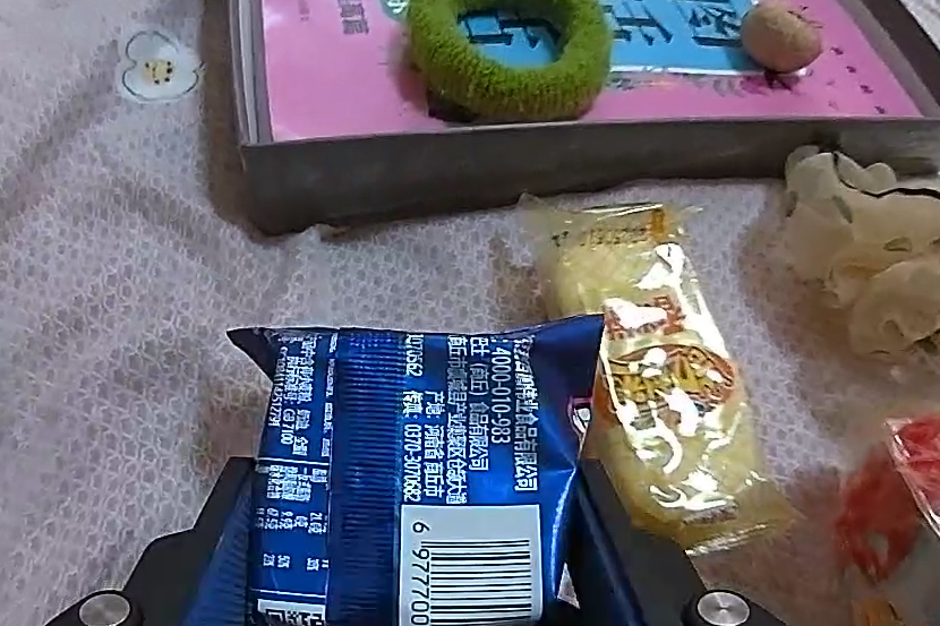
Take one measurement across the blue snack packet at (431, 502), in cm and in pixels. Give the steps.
Actual size ≈ 5.4 cm
Edges: (237, 510), (576, 497)
Size in pixels = sqrt((576 - 237)^2 + (510 - 497)^2) = 339 px
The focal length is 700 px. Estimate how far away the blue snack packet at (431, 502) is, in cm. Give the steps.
Distance = focal length * actual size / size in pixels = 700 * 5.4 / 339 = 11.2 cm
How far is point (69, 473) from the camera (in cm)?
14.9
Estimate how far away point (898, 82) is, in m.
0.268
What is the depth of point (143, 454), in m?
0.154
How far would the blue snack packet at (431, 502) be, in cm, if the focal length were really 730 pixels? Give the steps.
Distance = focal length * actual size / size in pixels = 730 * 5.4 / 339 = 11.6 cm
